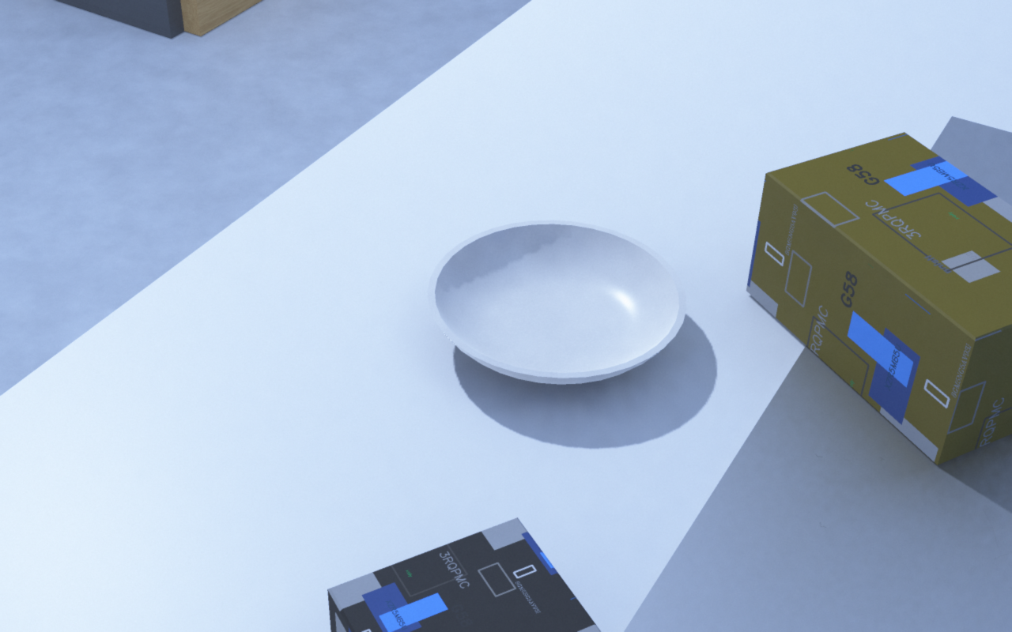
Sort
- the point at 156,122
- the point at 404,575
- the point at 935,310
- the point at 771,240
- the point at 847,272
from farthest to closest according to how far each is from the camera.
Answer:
the point at 156,122 → the point at 771,240 → the point at 847,272 → the point at 935,310 → the point at 404,575

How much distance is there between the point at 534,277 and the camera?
1.966 ft

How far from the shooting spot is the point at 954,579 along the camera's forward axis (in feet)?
1.565

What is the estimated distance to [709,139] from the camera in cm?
70.3

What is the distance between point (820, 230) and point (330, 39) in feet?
6.064

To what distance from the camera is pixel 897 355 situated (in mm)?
522

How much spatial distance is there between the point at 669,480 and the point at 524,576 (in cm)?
9.7

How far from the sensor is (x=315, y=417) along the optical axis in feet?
1.752

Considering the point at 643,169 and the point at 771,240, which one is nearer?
the point at 771,240

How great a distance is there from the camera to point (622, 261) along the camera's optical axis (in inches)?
23.45

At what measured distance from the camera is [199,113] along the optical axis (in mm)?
2098

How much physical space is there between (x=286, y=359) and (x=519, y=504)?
12.2 cm

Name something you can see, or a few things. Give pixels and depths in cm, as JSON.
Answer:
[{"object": "box", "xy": [896, 286], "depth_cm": 51.2}]

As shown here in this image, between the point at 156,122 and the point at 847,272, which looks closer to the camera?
the point at 847,272

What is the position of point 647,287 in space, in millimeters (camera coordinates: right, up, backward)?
(59, 12, -585)

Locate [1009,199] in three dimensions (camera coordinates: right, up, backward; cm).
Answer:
(24.0, 5.6, -66.5)

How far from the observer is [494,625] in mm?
419

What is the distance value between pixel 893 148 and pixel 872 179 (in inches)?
1.12
